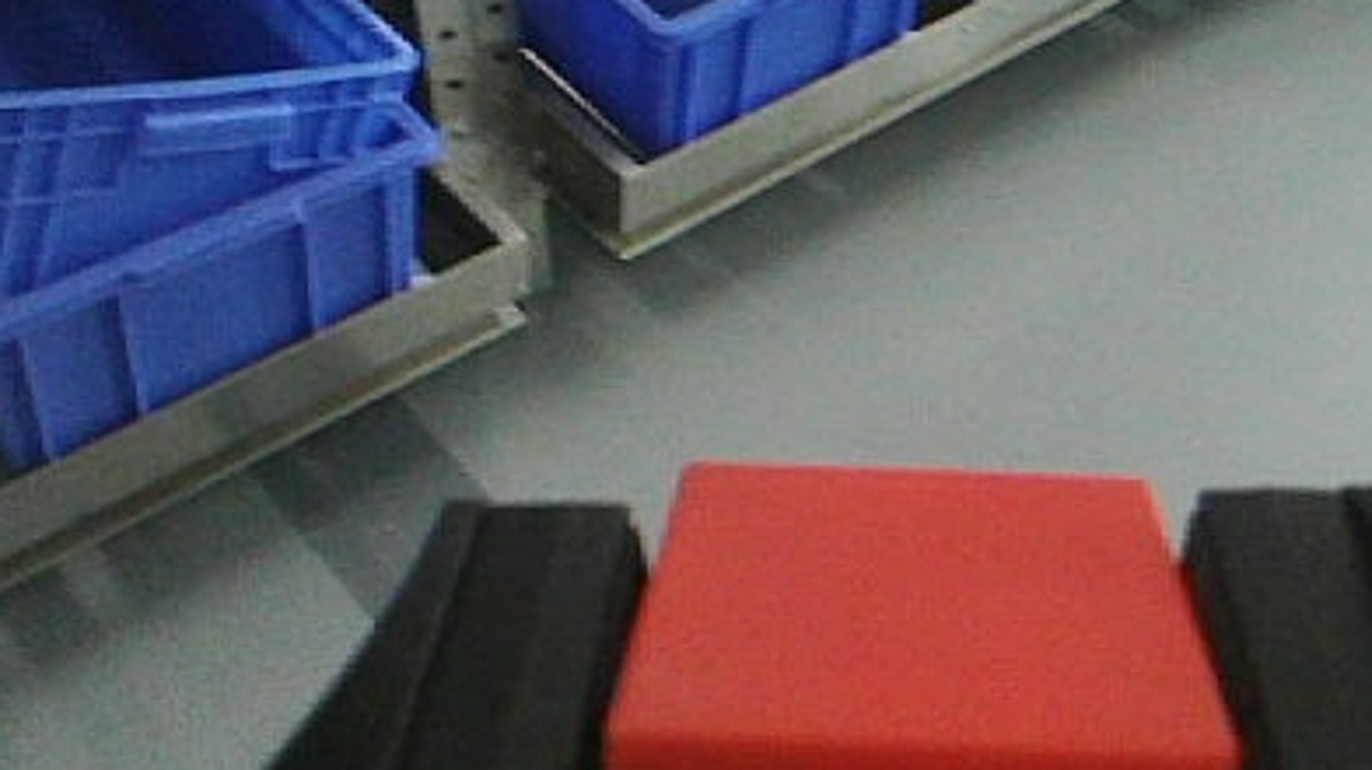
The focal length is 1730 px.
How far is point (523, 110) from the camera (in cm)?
155.5
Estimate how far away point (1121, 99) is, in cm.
203.9
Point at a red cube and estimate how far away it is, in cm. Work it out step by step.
Position in the image: (925, 761)
Edge pixels: (610, 752), (1237, 752)
Size in the image = 1237 - 610 = 627 px
Physical size: about 3.3 cm
Distance from the camera = focal length * physical size / size in the image = 1730 * 3.3 / 627 = 9.1 cm
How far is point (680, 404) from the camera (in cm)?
158.9
